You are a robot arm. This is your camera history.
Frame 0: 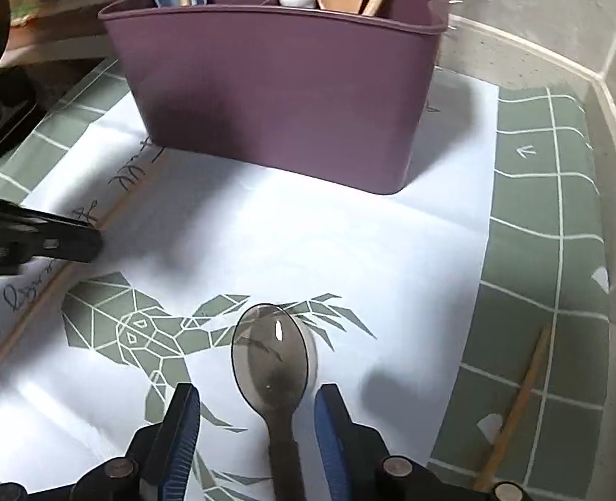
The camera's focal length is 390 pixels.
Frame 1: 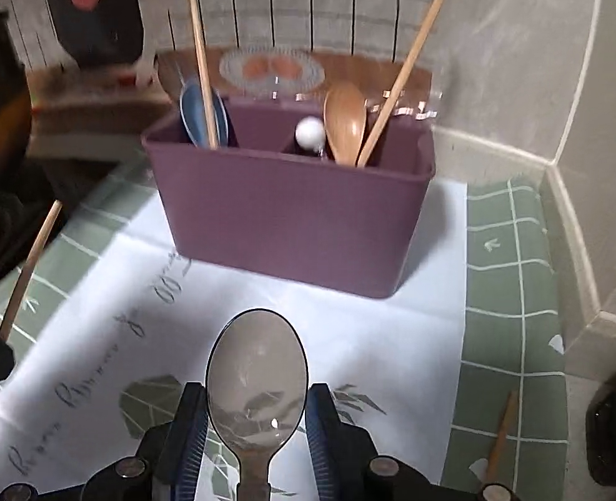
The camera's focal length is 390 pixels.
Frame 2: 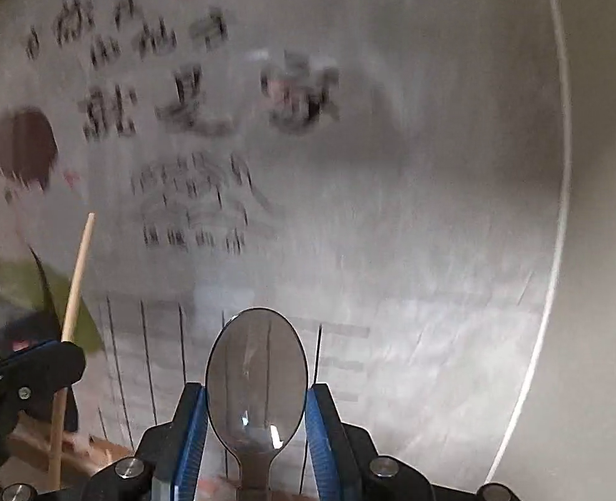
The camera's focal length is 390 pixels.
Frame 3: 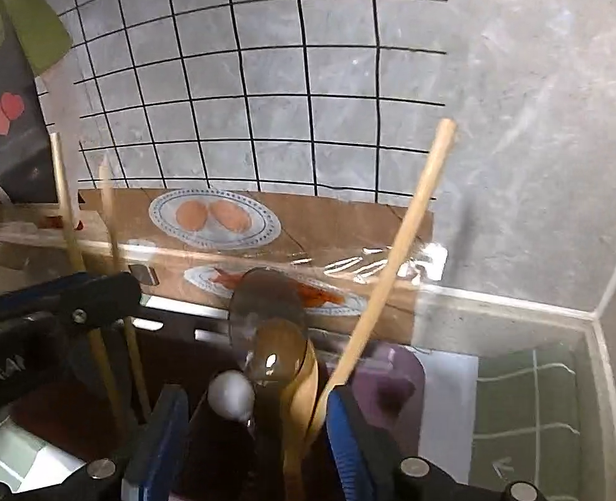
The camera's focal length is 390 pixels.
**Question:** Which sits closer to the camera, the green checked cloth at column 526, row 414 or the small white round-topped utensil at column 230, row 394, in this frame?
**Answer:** The small white round-topped utensil

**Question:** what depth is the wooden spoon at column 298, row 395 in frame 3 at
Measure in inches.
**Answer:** About 6.0 in

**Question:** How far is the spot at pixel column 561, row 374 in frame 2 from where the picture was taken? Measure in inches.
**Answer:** About 8.8 in

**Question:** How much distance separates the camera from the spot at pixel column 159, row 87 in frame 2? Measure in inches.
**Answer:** About 11.2 in

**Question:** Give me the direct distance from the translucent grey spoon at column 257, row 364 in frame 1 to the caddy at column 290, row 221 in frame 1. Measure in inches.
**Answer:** About 5.6 in

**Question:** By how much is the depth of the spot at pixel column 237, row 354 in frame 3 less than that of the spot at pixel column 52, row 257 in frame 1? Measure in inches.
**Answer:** 4.5 in

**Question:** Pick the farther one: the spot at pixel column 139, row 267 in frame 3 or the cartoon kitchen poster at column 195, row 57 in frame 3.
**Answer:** The spot at pixel column 139, row 267 in frame 3

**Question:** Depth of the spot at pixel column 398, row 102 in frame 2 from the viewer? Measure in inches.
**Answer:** About 10.1 in

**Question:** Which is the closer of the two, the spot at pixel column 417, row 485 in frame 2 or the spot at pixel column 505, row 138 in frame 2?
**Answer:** The spot at pixel column 417, row 485 in frame 2

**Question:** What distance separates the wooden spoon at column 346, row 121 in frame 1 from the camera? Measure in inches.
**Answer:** About 10.3 in

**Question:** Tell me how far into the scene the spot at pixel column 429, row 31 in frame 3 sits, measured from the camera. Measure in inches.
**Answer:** About 6.9 in

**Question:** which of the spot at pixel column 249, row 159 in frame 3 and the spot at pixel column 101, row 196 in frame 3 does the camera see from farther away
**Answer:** The spot at pixel column 101, row 196 in frame 3

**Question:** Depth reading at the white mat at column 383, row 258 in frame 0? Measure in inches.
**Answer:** About 7.9 in

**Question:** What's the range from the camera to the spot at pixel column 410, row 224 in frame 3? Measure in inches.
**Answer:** About 5.8 in

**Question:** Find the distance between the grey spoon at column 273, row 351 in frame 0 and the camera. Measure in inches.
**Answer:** About 6.8 in

